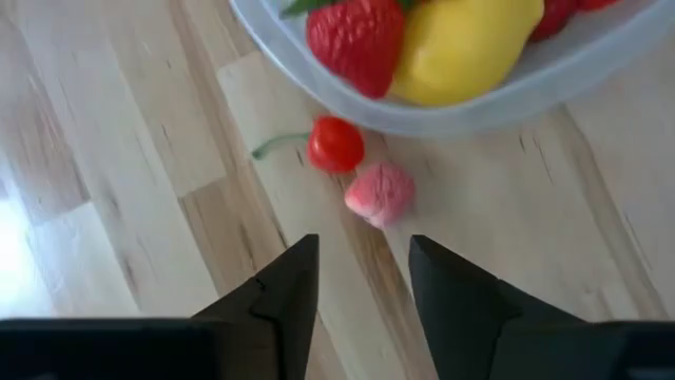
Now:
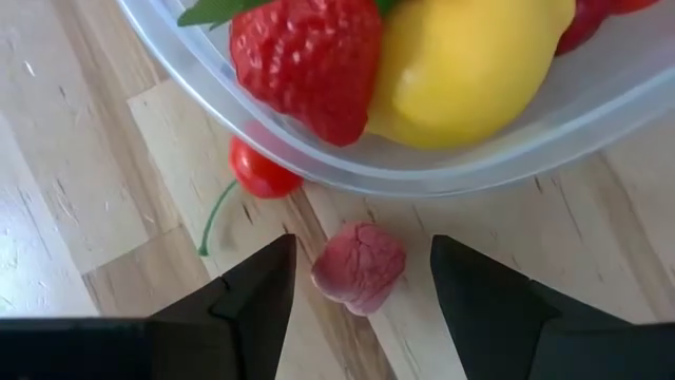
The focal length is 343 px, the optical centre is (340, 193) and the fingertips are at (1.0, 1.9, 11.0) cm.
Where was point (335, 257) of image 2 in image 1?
[364, 183]
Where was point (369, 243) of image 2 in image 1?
[389, 176]
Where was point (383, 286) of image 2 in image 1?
[397, 205]
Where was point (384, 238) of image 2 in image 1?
[399, 169]
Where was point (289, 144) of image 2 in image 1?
[343, 92]
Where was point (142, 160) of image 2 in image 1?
[223, 115]
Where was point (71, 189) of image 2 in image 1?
[171, 133]
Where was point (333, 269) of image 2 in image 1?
[362, 191]
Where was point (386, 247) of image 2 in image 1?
[401, 179]
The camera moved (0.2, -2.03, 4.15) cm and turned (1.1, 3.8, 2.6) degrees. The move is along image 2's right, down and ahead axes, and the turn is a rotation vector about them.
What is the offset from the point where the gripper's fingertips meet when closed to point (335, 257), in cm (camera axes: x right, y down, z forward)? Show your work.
Same point in image 1: (364, 183)
Lens distortion: small
With the camera's turn undone = (364, 183) rotated by (-1.1, -3.8, -2.6) degrees = (341, 189)
Disparity in y = 189 − 257 = -68 px
Pixels from centre = 189 − 193 = -4 px
Depth = (focal length × move down − pixels from centre × move ahead) / disparity = (343 × (-2.03) − (-4) × 4.15) / (-68) = (-696.29 − (-16.6)) / (-68) = -679.69 / (-68) = 10.0 cm
Right of the camera = (x − centre x) × depth / focal length = (335 − 340) × 10.0 / 343 = -0.1 cm
Down from the camera = (y − centre y) × depth / focal length = (257 − 193) × 10.0 / 343 = 1.9 cm
From the fingertips = (right, down, depth) − fingertips = (-0.1, 1.9, 10.0) − (1.0, 1.9, 11.0) = (-1.1, 0.0, -1.0) cm
Between the fingers? yes
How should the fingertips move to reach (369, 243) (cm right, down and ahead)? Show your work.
Same point in image 1: (389, 176)
Lens distortion: small
With the camera's turn undone = (389, 176) rotated by (-1.1, -3.8, -2.6) degrees = (365, 181)
Disparity in y = 181 − 243 = -62 px
Pixels from centre = 181 − 193 = -12 px
Depth = (focal length × move down − pixels from centre × move ahead) / disparity = (343 × (-2.03) − (-12) × 4.15) / (-62) = (-696.29 − (-49.8)) / (-62) = -646.49 / (-62) = 10.4 cm
Right of the camera = (x − centre x) × depth / focal length = (369 − 340) × 10.4 / 343 = 0.9 cm
Down from the camera = (y − centre y) × depth / focal length = (243 − 193) × 10.4 / 343 = 1.5 cm
From the fingertips = (right, down, depth) − fingertips = (0.9, 1.5, 10.4) − (1.0, 1.9, 11.0) = (-0.1, -0.4, -0.6) cm
Between the fingers? yes
